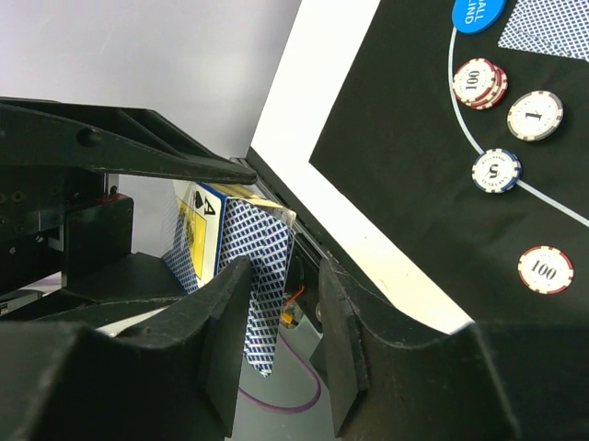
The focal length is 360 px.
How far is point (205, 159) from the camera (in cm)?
19.1
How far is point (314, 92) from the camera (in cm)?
53.9
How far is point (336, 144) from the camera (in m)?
0.503
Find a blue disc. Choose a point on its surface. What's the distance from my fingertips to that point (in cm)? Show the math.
Where the fingertips would meet: pixel (285, 264), depth: about 14.9 cm
Blue disc: pixel (473, 16), depth: about 34.7 cm
Forward = object depth - fingertip depth = 34.7 - 14.9 = 19.8 cm
Right of the fingertips: about 17.8 cm
Down from the fingertips: about -21.6 cm
Distance = sqrt(forward^2 + right^2 + down^2) = sqrt(19.8^2 + 17.8^2 + (-21.6)^2) = 34.3 cm
